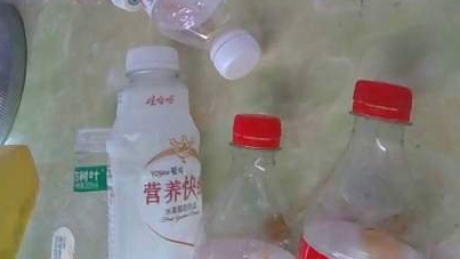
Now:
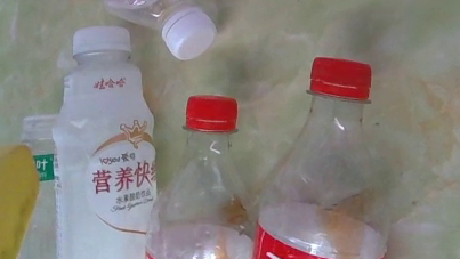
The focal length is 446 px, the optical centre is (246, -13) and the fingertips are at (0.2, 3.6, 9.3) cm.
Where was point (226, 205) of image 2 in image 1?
[269, 221]
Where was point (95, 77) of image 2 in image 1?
[146, 93]
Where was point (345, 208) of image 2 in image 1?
[386, 228]
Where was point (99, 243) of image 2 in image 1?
[149, 252]
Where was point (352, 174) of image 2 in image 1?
[393, 194]
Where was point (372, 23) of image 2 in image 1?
[413, 48]
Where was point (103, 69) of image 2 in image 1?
[153, 86]
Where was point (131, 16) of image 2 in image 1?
[180, 37]
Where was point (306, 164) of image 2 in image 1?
[348, 183]
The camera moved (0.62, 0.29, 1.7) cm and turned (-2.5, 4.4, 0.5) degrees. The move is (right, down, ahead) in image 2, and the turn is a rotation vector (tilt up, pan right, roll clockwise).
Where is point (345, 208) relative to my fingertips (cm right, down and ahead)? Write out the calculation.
Match in image 1: (386, 228)
Lens distortion: small, but the shift is too small to rely on once the turn is undone
Depth by eye ≈ 20.6 cm
Right of the camera = (x − centre x) × depth ÷ focal length = (345 − 246) × 20.6 ÷ 446 = 4.6 cm
Down from the camera = (y − centre y) × depth ÷ focal length = (208 − (-13)) × 20.6 ÷ 446 = 10.2 cm
Offset = (right, down, depth) − fingertips = (4.6, 10.2, 20.6) − (0.2, 3.6, 9.3) = (4.4, 6.6, 11.3) cm
Between the fingers? no
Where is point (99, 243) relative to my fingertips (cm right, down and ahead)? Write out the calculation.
Match in image 1: (149, 252)
Lens distortion: small
Corrected for the turn = (149, 252) rotated by (2.5, -4.4, -0.5) degrees = (118, 232)
Parallax in x = 118 − 99 = 19 px
Pixels from centre = 118 − 246 = -128 px
Depth = (focal length × move right − pixels from centre × move ahead) ÷ parallax = (446 × 0.62 − (-128) × 1.7) ÷ 19 = (276.52 − (-217.6)) ÷ 19 = 494.12 ÷ 19 = 26.0 cm
Right of the camera ≈ -8.7 cm
Down from the camera ≈ 15.1 cm
Offset = (right, down, depth) − fingertips = (-8.7, 15.1, 26.0) − (0.2, 3.6, 9.3) = (-8.9, 11.5, 16.7) cm
Between the fingers? no
